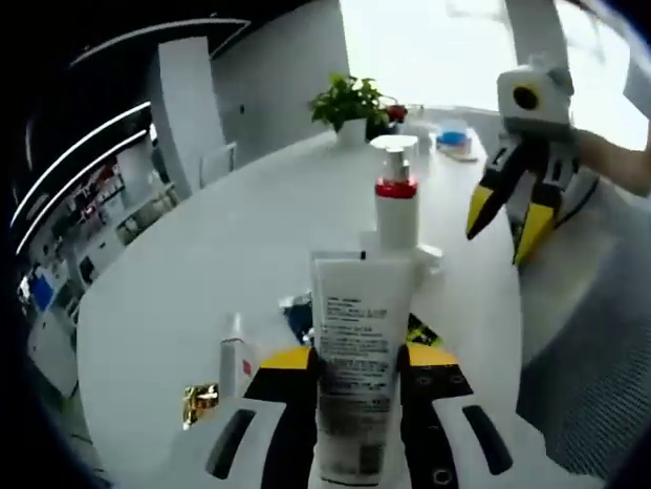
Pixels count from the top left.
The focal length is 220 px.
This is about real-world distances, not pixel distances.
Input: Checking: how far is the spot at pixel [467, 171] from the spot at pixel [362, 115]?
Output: 0.543 m.
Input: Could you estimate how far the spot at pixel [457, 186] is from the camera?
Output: 0.450 m.
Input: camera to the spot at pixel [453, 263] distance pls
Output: 0.262 m.
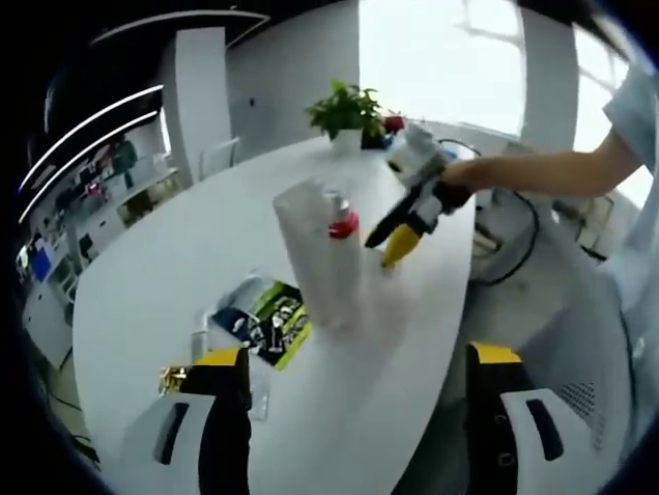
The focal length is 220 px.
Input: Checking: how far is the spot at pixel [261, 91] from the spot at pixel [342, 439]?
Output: 3.263 m.
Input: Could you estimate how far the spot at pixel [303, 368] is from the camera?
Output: 0.224 m.
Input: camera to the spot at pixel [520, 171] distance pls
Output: 0.201 m.
